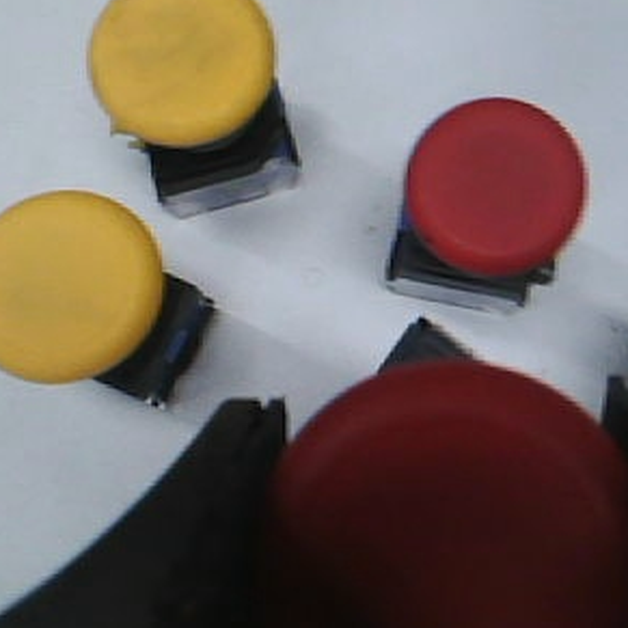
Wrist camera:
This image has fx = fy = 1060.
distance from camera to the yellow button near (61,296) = 8 inches
